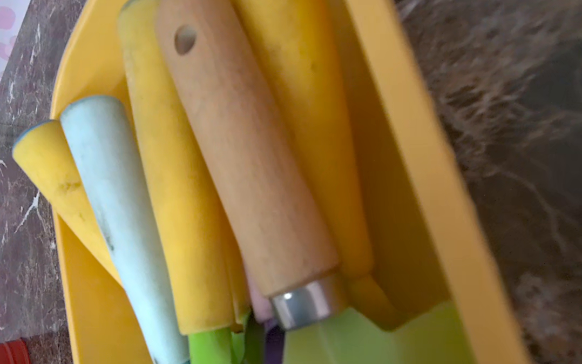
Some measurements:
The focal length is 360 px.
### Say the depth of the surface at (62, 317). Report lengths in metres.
0.310 m

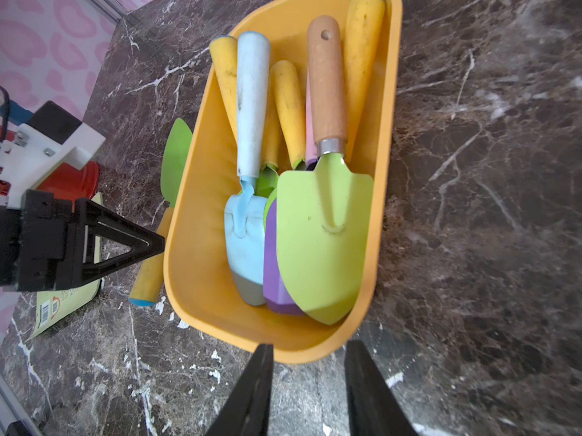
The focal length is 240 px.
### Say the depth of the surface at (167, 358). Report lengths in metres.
0.265 m

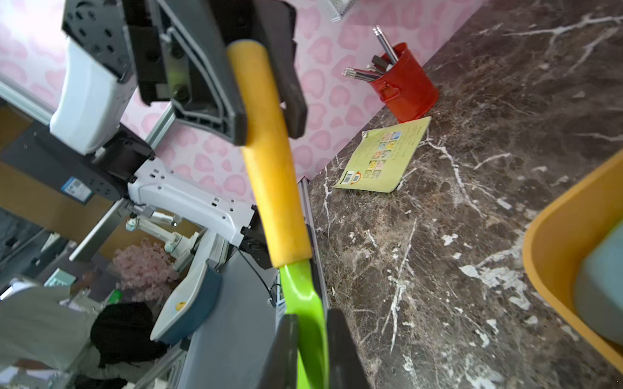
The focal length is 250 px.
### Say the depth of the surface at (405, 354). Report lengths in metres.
0.282 m

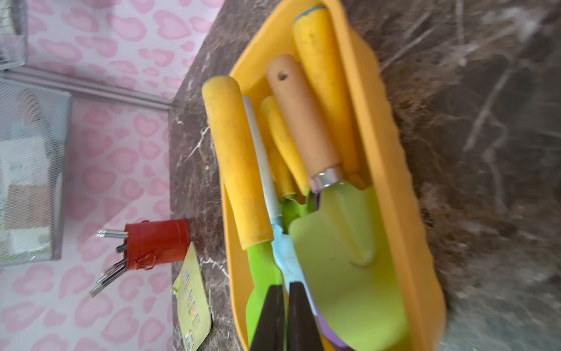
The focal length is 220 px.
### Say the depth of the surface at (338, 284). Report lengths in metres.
0.130 m

